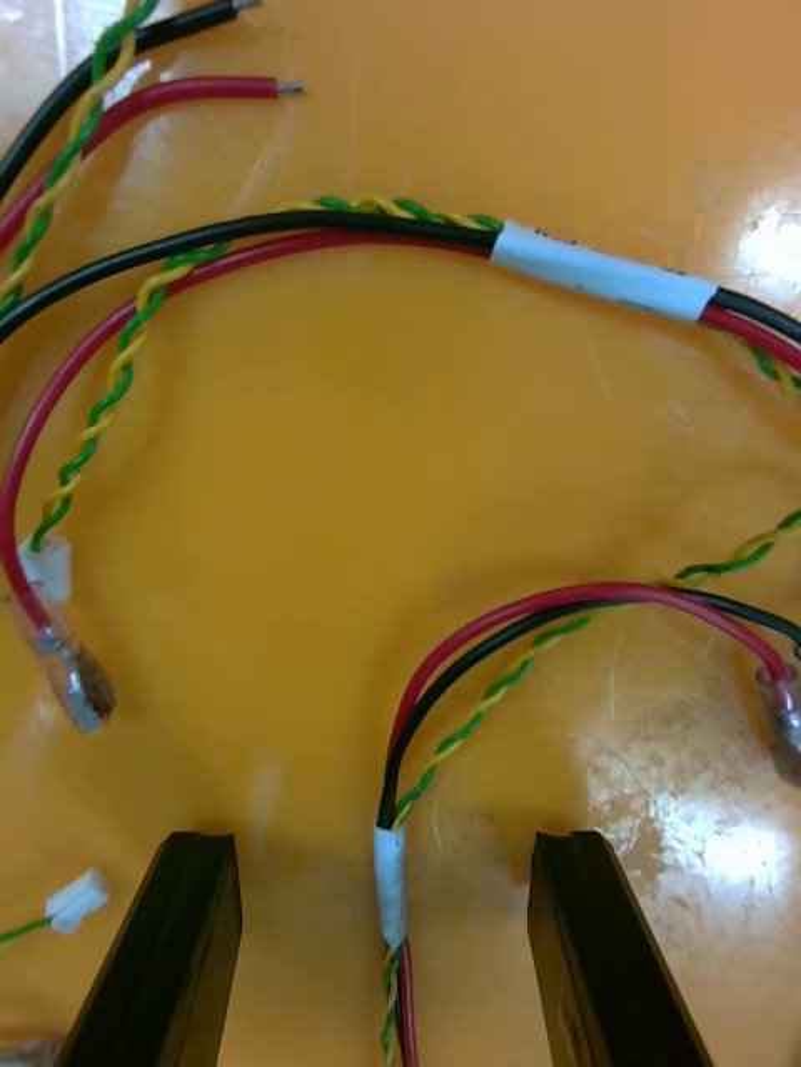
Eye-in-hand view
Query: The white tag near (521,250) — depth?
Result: 7.0 cm.
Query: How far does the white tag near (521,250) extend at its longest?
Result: 2.3 cm.
